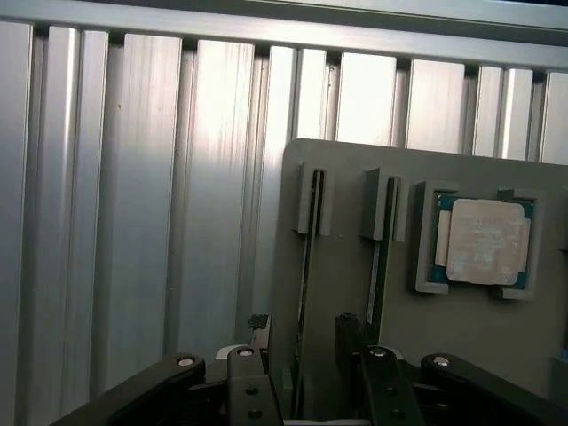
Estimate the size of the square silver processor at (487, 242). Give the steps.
True size ≈ 4.8 cm
Opposite edges: (438, 237), (527, 246)
Apparent size = √((527 − 438)² + (246 − 237)²) = 89 px
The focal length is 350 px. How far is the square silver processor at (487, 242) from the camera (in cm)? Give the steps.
Distance = focal length × true size / apparent size = 350 × 4.8 / 89 = 18.9 cm
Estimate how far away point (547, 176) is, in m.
0.193
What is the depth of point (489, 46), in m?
0.197
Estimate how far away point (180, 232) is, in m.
0.195
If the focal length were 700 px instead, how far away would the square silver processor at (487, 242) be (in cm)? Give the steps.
Distance = focal length × true size / apparent size = 700 × 4.8 / 89 = 37.8 cm
